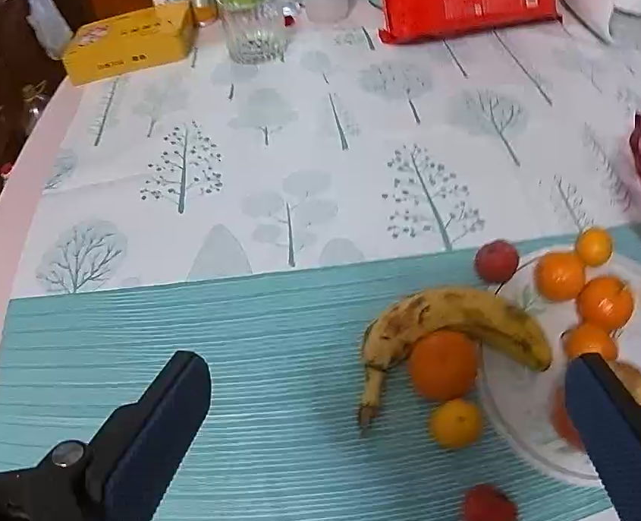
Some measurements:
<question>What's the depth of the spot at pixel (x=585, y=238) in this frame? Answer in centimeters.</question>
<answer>I'd estimate 33.7 cm.</answer>
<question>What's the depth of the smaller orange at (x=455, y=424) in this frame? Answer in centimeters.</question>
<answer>I'd estimate 26.0 cm.</answer>
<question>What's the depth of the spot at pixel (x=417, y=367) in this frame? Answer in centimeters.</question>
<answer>I'd estimate 28.7 cm.</answer>
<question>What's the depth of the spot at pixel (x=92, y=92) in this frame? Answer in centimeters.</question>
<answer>I'd estimate 54.8 cm.</answer>
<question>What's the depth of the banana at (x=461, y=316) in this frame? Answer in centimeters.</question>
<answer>I'd estimate 30.6 cm.</answer>
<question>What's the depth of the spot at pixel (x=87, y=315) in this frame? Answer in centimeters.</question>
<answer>I'd estimate 35.8 cm.</answer>
